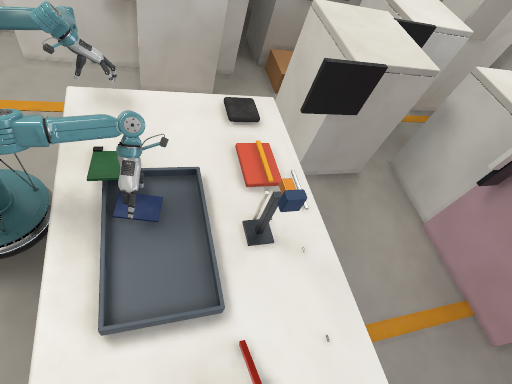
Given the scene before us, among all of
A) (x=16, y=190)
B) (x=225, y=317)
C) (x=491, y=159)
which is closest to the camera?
(x=225, y=317)

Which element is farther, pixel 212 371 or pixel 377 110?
pixel 377 110

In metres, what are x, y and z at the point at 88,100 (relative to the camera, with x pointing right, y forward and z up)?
(-0.628, 1.170, 0.343)

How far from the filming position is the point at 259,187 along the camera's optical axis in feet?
3.722

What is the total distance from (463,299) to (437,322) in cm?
33.7

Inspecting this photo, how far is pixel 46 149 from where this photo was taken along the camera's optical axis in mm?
2037

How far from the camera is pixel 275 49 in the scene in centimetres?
308.2

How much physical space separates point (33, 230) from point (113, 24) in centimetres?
170.4

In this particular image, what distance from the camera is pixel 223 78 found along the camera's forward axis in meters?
2.961

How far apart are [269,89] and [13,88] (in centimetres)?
206.2

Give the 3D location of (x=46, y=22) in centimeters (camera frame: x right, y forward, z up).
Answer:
(-62.7, 93.4, 50.8)

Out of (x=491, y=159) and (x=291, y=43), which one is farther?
(x=291, y=43)

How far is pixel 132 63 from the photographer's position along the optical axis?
8.850 feet

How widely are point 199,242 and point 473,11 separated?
3073 millimetres

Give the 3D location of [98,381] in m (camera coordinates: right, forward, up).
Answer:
(-0.352, 0.696, -0.423)

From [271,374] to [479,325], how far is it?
6.571 ft

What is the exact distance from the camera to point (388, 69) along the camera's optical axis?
1778 mm

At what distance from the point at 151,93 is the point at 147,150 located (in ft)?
1.028

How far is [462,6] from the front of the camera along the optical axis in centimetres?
284.5

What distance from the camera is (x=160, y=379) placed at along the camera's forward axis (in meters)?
0.727

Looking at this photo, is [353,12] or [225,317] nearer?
[225,317]

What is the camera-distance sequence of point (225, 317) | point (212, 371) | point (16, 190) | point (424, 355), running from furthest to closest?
point (424, 355) > point (16, 190) > point (225, 317) > point (212, 371)

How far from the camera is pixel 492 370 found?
6.325 feet
